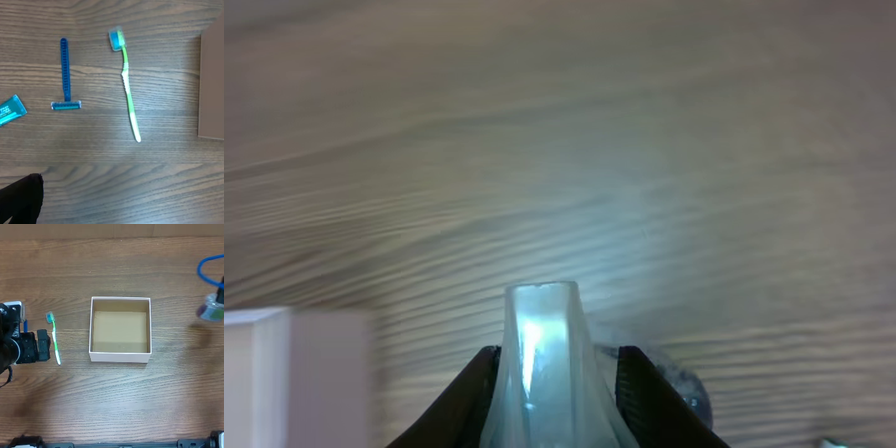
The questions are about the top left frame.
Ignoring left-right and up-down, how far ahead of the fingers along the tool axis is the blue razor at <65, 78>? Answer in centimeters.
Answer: roughly 23.6 centimeters
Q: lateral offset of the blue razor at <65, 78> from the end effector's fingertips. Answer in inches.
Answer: 4.8 inches left
